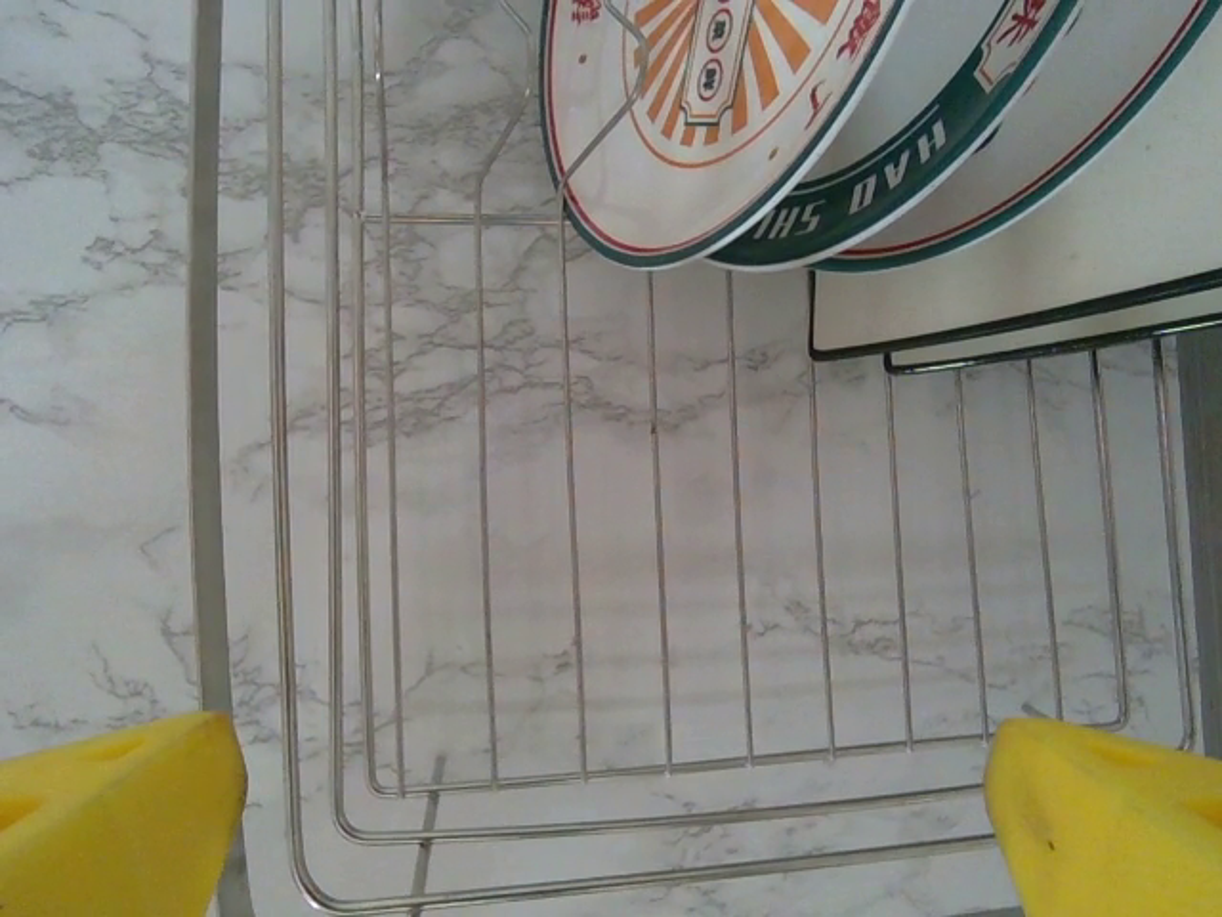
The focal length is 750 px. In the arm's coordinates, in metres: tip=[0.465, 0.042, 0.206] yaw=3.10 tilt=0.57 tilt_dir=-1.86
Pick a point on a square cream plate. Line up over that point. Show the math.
Square cream plate: pixel (1070, 268)
Going straight down, the gripper lands at: (539, 620)
Gap right in the image ≈ 0.138 m
Gap up in the image ≈ 0.103 m
Image right, in the arm's axes = (cos(yaw), sin(yaw)) = (cos(3.10), sin(3.10)) = (-0.999, 0.042)
Image up, in the arm's axes = (-sin(yaw), cos(yaw)) = (-0.042, -0.999)
Move = gap right × image right + gap up × image up = 0.138 × (-0.999, 0.042) + 0.103 × (-0.042, -0.999) = (-0.142, -0.097) m
Goal = tip + move = (0.465, 0.042) + (-0.142, -0.097) = (0.323, -0.055) m
Distance to move = √((-0.142)² + (-0.097)²) = 0.172 m
Already lined up (within 0.02 m)? 0.172 ≥ 0.02, so no
